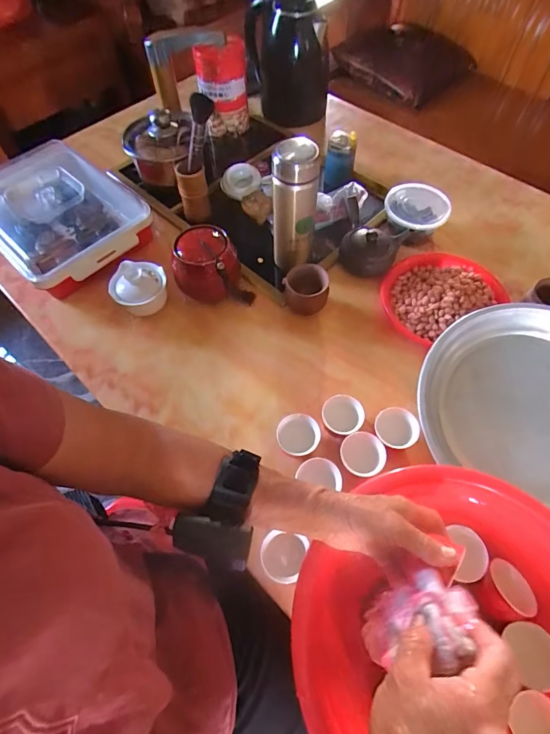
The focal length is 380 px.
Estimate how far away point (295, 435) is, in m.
0.495
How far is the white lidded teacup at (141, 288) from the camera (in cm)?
61.0
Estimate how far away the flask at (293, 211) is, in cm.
59.8
